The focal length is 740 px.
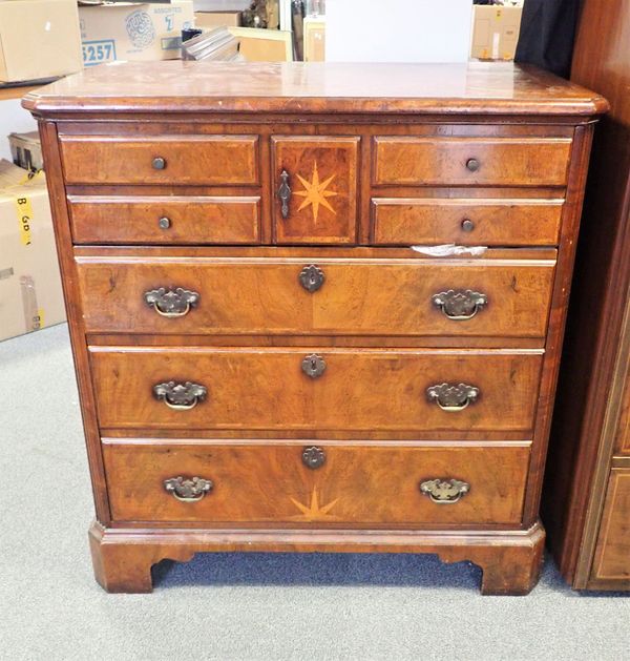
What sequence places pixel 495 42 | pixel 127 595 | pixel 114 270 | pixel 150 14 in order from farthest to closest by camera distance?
pixel 495 42 → pixel 150 14 → pixel 127 595 → pixel 114 270

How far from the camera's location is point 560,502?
1.61 meters

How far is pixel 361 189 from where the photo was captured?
1277 mm

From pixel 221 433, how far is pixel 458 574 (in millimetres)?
636

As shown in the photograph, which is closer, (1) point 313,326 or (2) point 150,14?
(1) point 313,326

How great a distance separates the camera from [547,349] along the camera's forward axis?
1393mm

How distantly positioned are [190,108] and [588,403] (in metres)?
0.93

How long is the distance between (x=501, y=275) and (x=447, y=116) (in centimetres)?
30

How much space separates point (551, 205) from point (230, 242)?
56 cm

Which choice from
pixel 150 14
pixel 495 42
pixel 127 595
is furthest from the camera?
pixel 495 42

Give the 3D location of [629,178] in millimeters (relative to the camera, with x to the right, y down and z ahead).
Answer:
(539, -261, 1274)

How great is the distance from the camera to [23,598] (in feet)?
5.18

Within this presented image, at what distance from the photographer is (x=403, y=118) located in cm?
122

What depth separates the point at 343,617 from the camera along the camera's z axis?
1536mm

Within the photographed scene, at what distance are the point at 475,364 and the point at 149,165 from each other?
2.27ft

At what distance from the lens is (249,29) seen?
4.54 metres

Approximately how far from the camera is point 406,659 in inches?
56.5

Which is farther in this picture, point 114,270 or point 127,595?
point 127,595

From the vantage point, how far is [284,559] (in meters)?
1.70

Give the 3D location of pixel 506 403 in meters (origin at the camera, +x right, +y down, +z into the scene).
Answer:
(0.37, 0.14, 1.44)

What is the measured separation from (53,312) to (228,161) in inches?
70.2

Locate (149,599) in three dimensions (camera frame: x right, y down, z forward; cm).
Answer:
(-35, 57, 158)

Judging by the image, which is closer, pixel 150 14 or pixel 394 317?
pixel 394 317
